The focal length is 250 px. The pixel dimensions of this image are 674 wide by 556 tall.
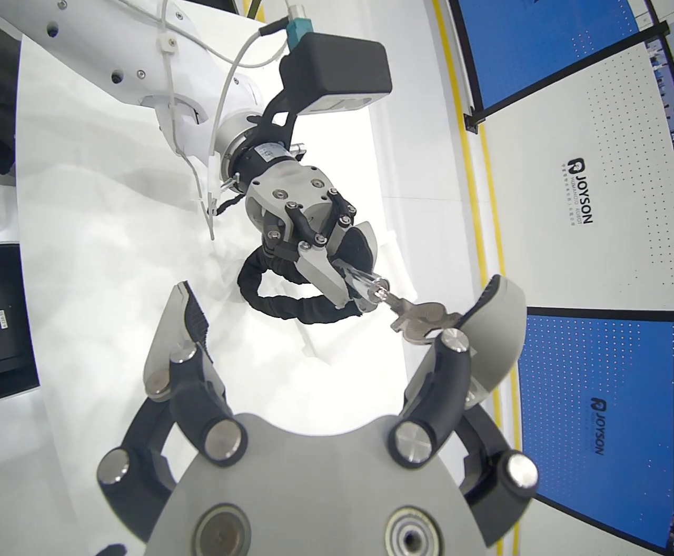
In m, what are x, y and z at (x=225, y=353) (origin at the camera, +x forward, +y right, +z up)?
(0.392, -0.155, -0.132)

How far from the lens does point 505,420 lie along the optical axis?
1.965 m

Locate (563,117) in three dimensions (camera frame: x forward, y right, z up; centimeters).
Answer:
(153.1, 162.7, 103.0)

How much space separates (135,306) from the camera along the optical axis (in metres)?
0.338

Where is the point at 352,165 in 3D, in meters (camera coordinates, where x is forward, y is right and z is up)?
(0.542, 0.058, 0.226)

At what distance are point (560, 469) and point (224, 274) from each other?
2750 millimetres

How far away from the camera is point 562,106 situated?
1.524m

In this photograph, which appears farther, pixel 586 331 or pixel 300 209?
pixel 586 331

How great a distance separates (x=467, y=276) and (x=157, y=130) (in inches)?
77.93

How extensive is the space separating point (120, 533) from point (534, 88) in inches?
108.64

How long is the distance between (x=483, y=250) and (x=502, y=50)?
153.6 cm

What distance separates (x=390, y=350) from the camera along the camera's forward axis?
0.560 meters

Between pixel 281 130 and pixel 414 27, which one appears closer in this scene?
pixel 281 130

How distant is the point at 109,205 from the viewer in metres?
0.331

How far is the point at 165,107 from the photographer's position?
0.766 feet

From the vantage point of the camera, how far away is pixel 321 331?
1.512 ft

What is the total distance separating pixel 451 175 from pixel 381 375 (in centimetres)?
176.8

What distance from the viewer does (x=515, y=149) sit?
1.842 meters

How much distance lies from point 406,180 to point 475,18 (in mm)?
1672

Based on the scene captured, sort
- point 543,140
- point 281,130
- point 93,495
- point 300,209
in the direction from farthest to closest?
point 543,140
point 93,495
point 281,130
point 300,209

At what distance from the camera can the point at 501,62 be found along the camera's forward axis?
175.3 centimetres

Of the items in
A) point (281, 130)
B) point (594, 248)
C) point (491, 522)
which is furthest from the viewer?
point (594, 248)

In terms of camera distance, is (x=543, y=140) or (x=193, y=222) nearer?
(x=193, y=222)
